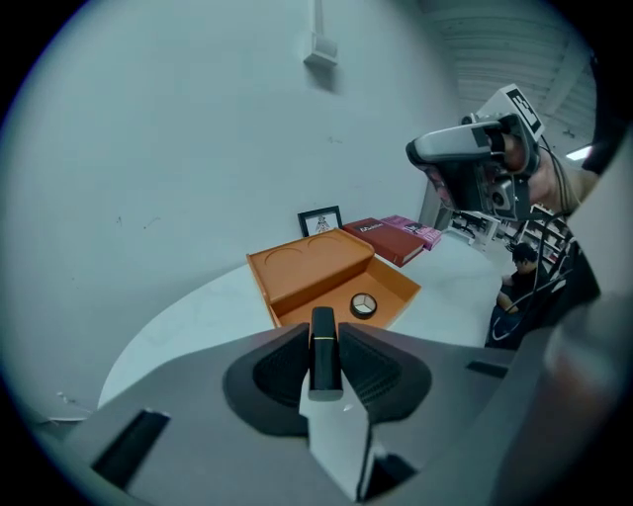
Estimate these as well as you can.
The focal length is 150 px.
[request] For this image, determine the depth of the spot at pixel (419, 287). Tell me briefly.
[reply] Roughly 24.4 cm from the viewpoint.
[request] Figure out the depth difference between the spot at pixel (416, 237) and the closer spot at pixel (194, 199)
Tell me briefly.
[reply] Looks like 20.6 cm.
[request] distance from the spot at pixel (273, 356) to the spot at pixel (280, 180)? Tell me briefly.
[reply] Estimated: 39.3 cm.
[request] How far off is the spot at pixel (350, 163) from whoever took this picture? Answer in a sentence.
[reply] It's roughly 46.6 cm from the lens.
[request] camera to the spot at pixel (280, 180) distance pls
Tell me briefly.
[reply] 36.3 cm from the camera.
